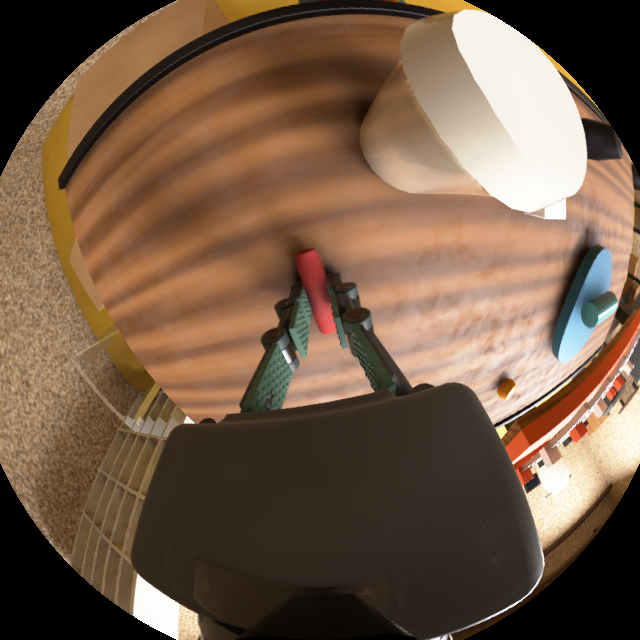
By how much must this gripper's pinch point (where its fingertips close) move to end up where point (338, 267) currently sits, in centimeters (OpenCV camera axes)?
(1.7, -2.9, 0.9)

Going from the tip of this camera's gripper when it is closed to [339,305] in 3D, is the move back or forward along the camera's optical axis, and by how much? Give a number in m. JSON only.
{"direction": "back", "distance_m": 0.042}

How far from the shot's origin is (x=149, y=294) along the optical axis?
186mm

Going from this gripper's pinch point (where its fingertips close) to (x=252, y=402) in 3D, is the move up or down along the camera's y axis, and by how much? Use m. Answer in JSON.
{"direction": "down", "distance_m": 0.050}

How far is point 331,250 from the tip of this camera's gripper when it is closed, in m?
0.043

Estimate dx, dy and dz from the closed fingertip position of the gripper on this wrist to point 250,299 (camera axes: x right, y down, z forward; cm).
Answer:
(-6.5, -0.3, 2.4)

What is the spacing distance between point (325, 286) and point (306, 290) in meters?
0.016

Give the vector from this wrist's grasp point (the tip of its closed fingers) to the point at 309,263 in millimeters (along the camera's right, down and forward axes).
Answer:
(-7, -26, -14)

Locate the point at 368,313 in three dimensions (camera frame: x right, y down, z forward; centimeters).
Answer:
(2.5, -0.3, 10.8)

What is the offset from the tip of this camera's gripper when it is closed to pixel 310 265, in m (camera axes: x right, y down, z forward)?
(-0.006, -0.025, -0.014)

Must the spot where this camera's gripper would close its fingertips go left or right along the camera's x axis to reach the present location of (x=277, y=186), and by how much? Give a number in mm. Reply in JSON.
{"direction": "left", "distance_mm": 33}

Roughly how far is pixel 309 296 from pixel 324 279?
0.019m

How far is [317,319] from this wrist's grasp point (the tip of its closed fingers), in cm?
2.1

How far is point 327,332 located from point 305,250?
0.075 m

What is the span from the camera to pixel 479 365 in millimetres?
248

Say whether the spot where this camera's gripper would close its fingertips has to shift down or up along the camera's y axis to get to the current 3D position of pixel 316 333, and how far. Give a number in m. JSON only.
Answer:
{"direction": "down", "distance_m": 0.030}

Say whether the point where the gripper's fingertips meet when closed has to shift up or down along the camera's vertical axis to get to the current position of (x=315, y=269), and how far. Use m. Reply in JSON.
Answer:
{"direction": "up", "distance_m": 0.022}

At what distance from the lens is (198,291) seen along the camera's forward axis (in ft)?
0.614

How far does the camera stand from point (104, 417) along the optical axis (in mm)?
1130

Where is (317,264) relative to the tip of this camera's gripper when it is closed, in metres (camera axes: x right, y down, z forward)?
(-0.001, -0.026, -0.012)
